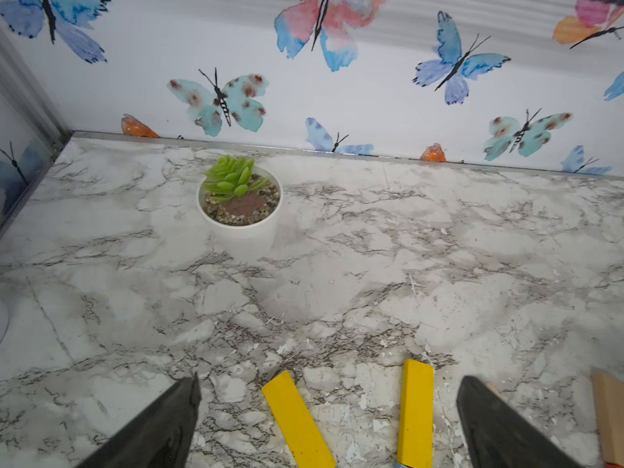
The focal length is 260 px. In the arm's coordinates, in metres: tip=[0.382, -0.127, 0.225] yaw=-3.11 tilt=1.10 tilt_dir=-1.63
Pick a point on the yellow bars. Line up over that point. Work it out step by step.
Yellow bars: pixel (296, 421)
Where the gripper would land: (288, 418)
Error right in the image ≈ 0.007 m
Error up in the image ≈ -0.002 m
Image right, in the arm's axes = (cos(yaw), sin(yaw)) = (cos(-3.11), sin(-3.11)) = (-1.000, -0.032)
Image up, in the arm's axes = (-sin(yaw), cos(yaw)) = (0.032, -1.000)
Move = error right × image right + error up × image up = 0.007 × (-1.000, -0.032) + (-0.002) × (0.032, -1.000) = (-0.007, 0.002) m
Goal = tip + move = (0.382, -0.127) + (-0.007, 0.002) = (0.375, -0.125) m
Length of the move = √((-0.007)² + 0.002²) = 0.007 m
Lined up before the move (within 0.02 m)? 0.007 < 0.02, so yes
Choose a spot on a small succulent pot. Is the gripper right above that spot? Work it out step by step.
Small succulent pot: pixel (242, 206)
Where the gripper would land: (288, 418)
Error right in the image ≈ -0.066 m
Error up in the image ≈ 0.175 m
Image right, in the arm's axes = (cos(yaw), sin(yaw)) = (cos(-3.11), sin(-3.11)) = (-1.000, -0.032)
Image up, in the arm's axes = (-sin(yaw), cos(yaw)) = (0.032, -1.000)
Move = error right × image right + error up × image up = -0.066 × (-1.000, -0.032) + 0.175 × (0.032, -1.000) = (0.072, -0.173) m
Goal = tip + move = (0.382, -0.127) + (0.072, -0.173) = (0.454, -0.300) m
Length of the move = √(0.072² + (-0.173)²) = 0.187 m
Lined up (within 0.02 m)? 0.187 ≥ 0.02, so no
